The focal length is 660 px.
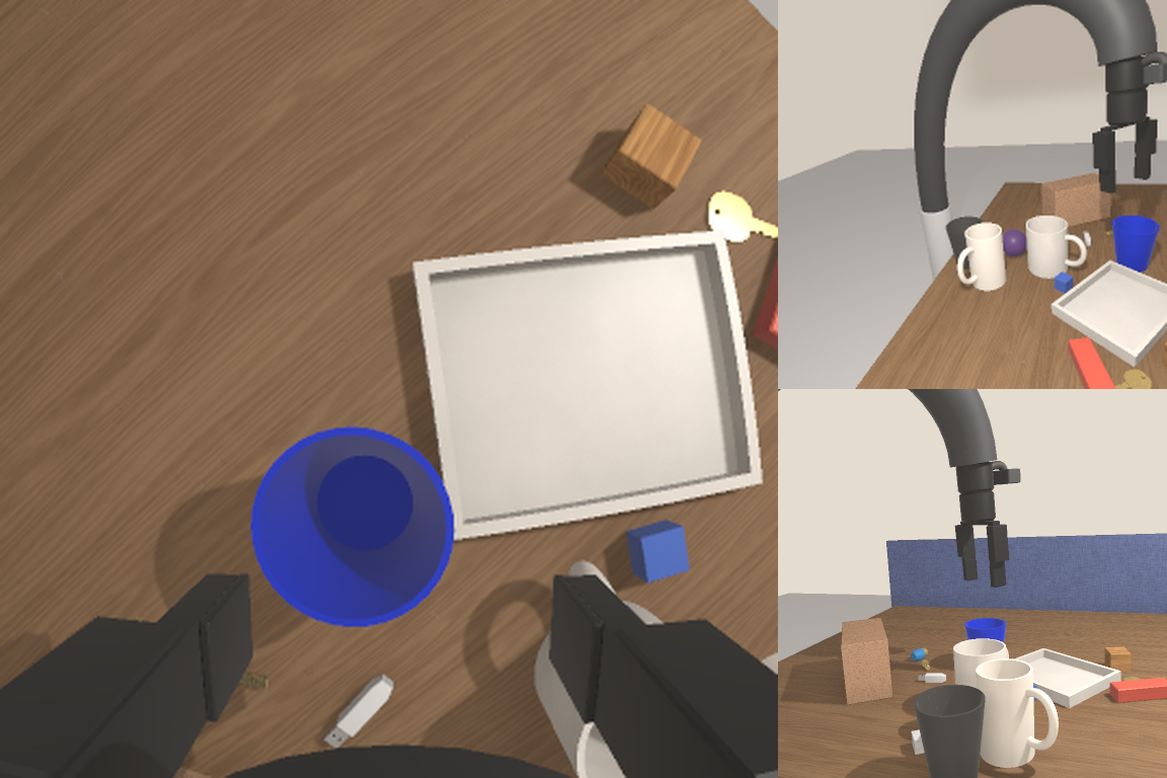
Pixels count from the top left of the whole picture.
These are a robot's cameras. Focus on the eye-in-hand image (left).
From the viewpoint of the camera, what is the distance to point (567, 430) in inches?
12.38

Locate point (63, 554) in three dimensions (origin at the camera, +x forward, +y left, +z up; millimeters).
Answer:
(321, 177, -90)

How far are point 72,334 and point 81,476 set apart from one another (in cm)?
7.7

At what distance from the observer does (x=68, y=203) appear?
1.085 feet

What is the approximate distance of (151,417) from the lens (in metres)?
0.323

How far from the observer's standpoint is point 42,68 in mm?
337

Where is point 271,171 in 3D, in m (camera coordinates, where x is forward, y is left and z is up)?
(0.328, 0.062, 0.114)

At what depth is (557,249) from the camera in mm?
305

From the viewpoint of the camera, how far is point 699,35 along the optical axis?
1.073 ft

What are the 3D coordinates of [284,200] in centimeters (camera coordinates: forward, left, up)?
(32.7, 5.4, 9.7)

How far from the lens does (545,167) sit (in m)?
0.325

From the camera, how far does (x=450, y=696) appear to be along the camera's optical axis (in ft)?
1.024

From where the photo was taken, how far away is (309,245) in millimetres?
326
